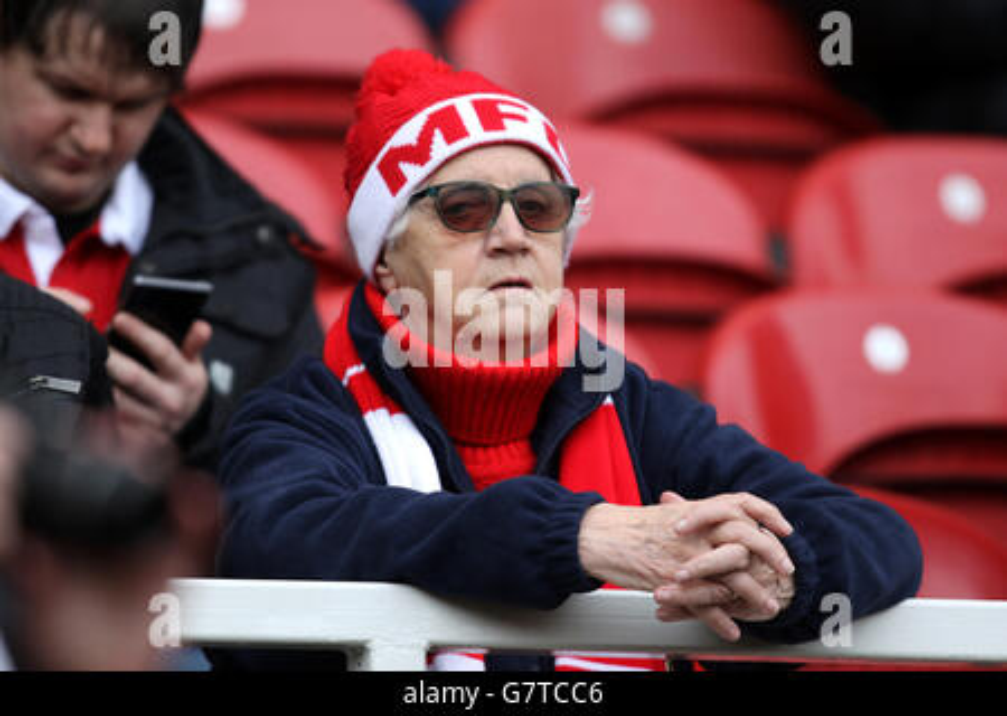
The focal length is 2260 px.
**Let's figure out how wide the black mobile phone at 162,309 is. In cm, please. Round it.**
8

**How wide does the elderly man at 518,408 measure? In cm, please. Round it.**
48

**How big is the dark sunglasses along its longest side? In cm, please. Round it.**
14

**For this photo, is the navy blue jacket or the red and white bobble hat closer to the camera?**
navy blue jacket

